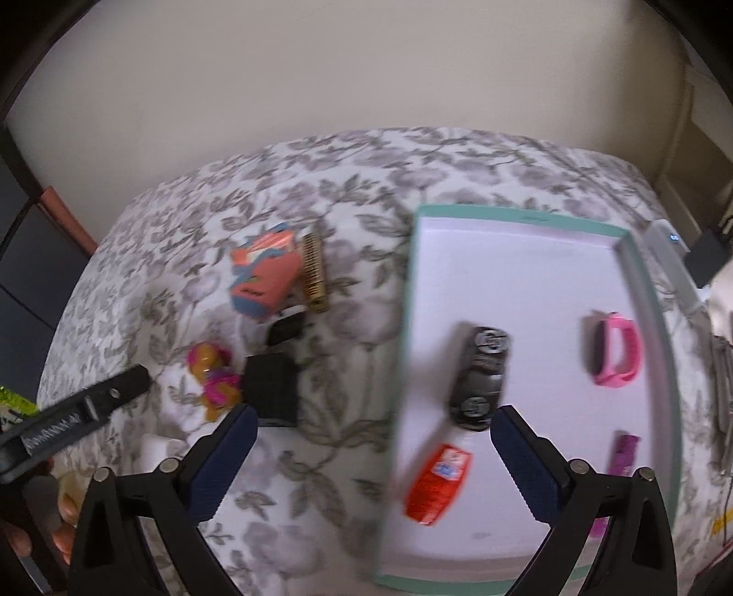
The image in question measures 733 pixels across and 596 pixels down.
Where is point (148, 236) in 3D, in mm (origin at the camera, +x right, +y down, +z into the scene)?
(-433, -169, 402)

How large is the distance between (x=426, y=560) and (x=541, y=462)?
132 mm

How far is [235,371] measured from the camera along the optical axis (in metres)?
0.227

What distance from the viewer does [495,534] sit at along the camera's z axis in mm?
133

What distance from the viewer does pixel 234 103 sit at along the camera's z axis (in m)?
0.373

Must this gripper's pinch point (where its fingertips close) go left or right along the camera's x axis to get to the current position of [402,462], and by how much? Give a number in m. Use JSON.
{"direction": "right", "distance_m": 0.019}

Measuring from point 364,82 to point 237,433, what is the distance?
19.21 inches

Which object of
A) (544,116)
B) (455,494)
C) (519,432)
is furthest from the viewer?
(544,116)

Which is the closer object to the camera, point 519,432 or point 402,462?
point 519,432

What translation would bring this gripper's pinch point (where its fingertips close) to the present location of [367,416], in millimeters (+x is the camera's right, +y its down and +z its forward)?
(-4, 29, 63)

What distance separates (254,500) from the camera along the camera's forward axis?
0.172 metres

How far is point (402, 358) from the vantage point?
178mm

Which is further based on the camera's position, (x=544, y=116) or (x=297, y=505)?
(x=544, y=116)

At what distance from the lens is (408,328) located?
187 mm

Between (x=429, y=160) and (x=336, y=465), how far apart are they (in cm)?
35.5

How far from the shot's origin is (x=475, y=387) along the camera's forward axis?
153 millimetres

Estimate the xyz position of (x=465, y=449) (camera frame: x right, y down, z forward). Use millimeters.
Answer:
(62, 83, 166)

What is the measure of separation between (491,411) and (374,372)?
9.0 centimetres

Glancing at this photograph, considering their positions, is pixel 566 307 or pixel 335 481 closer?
pixel 335 481

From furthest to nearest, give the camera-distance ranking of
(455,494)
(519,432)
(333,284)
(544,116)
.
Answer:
(544,116)
(333,284)
(455,494)
(519,432)

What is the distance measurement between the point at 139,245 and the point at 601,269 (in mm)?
711

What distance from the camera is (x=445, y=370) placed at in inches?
7.64

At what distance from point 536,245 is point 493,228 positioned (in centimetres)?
4.6

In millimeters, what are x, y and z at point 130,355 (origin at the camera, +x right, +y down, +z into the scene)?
(-313, 43, 266)

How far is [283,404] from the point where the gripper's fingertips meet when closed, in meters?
0.081

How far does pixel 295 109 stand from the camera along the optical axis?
38.3 cm

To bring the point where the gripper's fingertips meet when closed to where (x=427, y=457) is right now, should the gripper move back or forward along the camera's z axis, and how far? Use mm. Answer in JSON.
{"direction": "forward", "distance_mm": 39}
